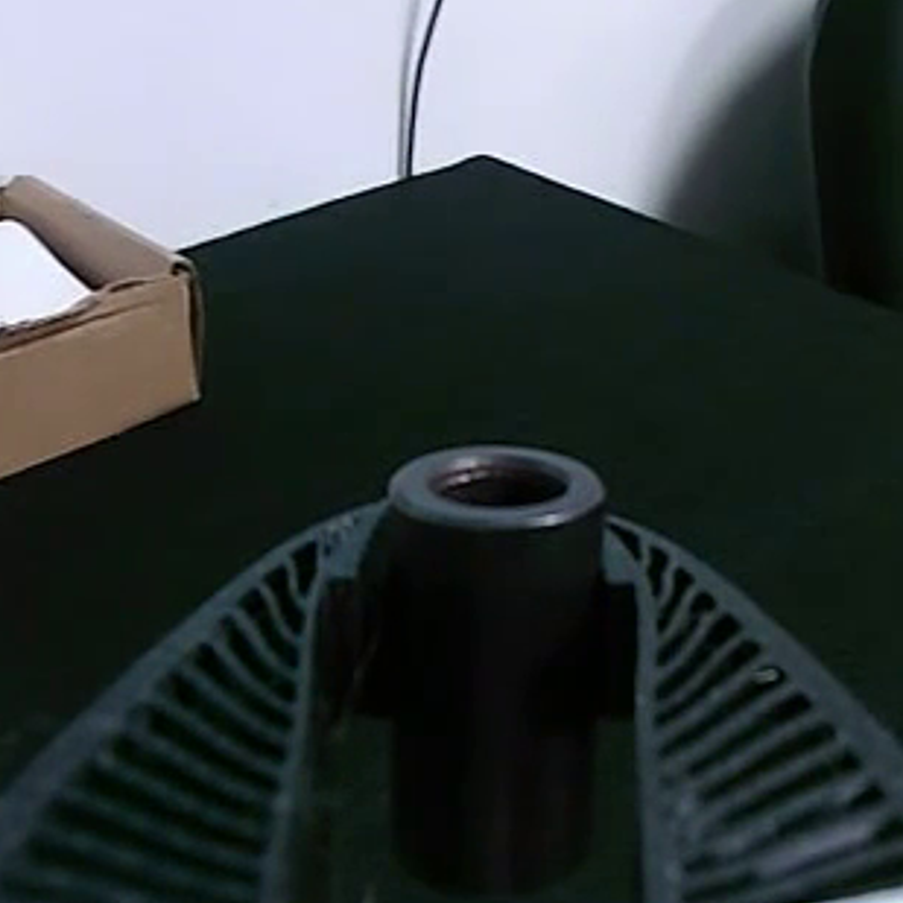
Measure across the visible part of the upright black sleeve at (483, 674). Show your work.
Actual size ≈ 4.2 cm
Endpoints: (483, 445), (483, 892)
Size in pixels = 892 − 445 = 447 px
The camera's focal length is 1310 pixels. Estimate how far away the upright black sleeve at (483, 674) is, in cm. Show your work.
Distance = focal length × actual size / size in pixels = 1310 × 4.2 / 447 = 12.3 cm
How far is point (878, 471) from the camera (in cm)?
42.2
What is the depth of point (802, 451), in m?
0.43
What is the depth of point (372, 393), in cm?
46.2
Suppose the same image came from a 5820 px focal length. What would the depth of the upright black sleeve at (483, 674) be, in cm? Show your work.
Distance = focal length × actual size / size in pixels = 5820 × 4.2 / 447 = 54.7 cm
